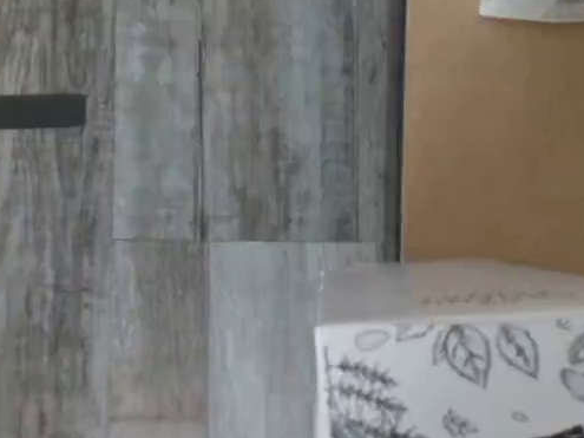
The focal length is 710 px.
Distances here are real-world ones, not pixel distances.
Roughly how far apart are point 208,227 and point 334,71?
11.1 cm

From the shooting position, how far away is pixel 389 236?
0.387 meters

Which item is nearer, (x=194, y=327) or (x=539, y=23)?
(x=539, y=23)

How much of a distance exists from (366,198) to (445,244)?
0.278 feet

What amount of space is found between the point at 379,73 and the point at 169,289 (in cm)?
16.5

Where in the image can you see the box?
(494,372)

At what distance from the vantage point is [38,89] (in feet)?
1.309

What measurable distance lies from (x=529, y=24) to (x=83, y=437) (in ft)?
1.011

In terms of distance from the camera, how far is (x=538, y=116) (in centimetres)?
30.9

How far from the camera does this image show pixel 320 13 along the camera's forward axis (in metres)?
0.392

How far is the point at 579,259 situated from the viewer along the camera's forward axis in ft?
1.007

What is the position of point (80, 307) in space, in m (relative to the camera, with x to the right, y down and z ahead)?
(-0.115, 0.048, 0.394)

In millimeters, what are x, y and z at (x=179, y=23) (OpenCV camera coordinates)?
(-62, -108, 395)

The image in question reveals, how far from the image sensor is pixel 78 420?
1.288 feet

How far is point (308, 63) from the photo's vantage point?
0.392 m

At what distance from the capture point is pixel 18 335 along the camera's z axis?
1.298 feet

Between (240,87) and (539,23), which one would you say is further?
(240,87)
